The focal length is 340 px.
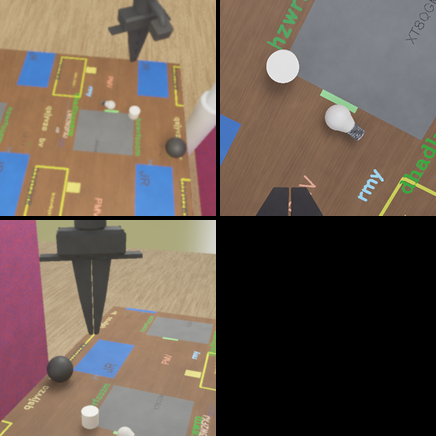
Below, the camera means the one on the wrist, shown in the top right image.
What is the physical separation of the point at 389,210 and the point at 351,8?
220 mm

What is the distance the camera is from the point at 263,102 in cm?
34.4

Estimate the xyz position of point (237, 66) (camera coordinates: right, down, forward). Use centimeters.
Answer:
(-9.1, -4.2, 33.4)

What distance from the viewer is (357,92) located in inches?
13.88

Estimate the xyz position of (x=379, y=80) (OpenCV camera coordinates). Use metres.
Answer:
(0.052, -0.028, 0.352)

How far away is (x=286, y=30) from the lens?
1.092 feet

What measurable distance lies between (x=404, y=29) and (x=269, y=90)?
14.8cm

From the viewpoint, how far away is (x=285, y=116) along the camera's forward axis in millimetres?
349

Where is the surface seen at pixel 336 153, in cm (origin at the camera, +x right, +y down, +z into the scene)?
(0.8, 4.8, 36.3)

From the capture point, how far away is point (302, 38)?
0.336 m

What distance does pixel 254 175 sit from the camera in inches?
14.10

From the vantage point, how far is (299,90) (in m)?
0.346

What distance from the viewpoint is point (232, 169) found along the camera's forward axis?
35.4cm

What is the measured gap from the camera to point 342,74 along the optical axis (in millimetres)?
347
